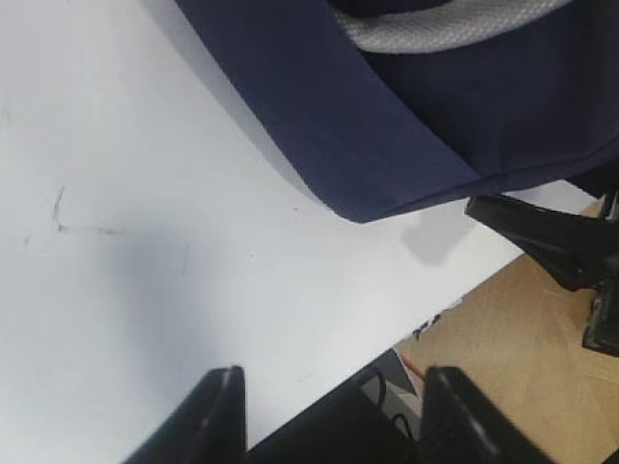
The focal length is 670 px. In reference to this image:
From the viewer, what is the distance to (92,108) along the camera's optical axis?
320 millimetres

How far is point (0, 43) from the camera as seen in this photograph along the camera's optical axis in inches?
12.07

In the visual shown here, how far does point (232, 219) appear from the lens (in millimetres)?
344

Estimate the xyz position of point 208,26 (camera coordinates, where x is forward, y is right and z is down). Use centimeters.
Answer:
(28.0, -4.1, -8.5)

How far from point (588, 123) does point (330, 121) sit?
0.097 meters

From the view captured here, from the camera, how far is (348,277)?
371 millimetres

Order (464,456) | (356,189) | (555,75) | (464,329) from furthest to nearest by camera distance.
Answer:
1. (464,329)
2. (356,189)
3. (555,75)
4. (464,456)

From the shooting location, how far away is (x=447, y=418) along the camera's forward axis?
100 mm

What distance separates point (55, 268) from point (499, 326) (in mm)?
1110

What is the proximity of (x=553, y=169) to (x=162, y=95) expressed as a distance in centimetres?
19.7

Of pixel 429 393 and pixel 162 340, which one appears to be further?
pixel 162 340

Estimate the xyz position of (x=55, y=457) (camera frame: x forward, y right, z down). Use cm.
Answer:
(31.4, -11.7, 10.4)

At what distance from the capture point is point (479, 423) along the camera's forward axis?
0.094 metres

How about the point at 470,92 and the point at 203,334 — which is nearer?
the point at 470,92

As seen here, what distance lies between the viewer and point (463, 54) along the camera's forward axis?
204 mm

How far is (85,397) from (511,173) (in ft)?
0.717

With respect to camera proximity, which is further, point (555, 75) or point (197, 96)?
point (197, 96)

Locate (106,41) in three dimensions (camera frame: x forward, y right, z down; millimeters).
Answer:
(323, -96, -90)

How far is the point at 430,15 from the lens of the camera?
20.1cm

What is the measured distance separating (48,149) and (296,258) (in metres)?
0.132

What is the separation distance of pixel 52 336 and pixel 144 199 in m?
0.075

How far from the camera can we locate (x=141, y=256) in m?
0.327

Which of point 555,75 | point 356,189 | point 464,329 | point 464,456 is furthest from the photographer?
point 464,329
